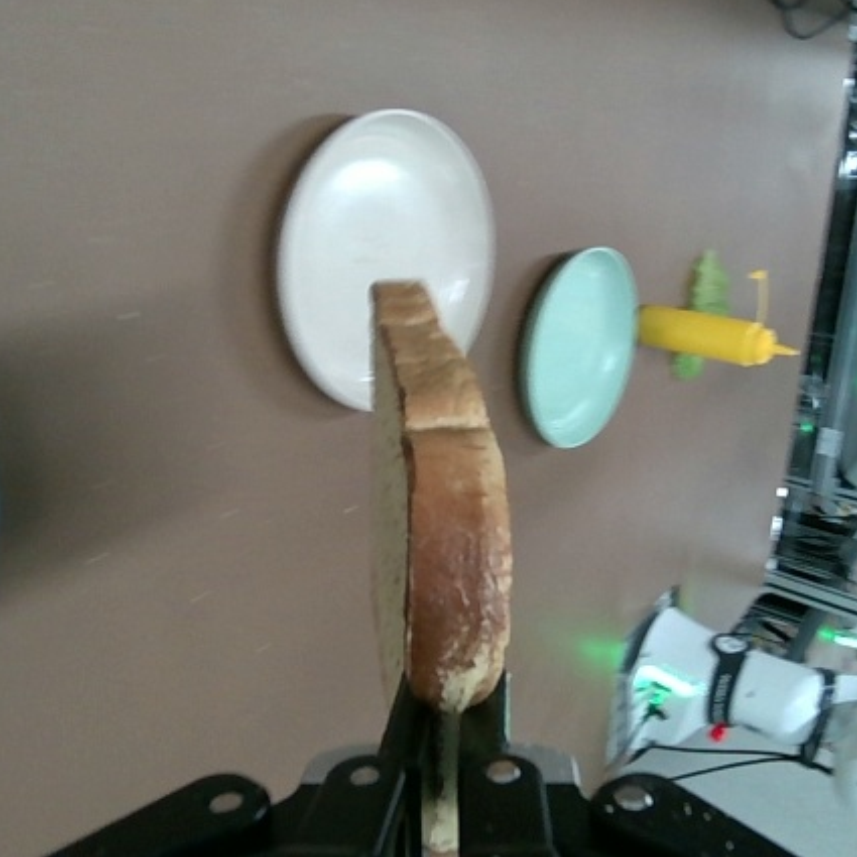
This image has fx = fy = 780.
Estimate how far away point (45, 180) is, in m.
0.360
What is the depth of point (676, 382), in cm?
107.2
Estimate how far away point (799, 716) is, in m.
1.082
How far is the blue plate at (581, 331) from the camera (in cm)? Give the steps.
Real span ~ 19.7 cm
Edge pixels: (579, 253), (579, 444)
Span in pixels = 444 - 253 = 191 px
Distance = focal length * real span / span in pixels = 780 * 19.7 / 191 = 80.5 cm
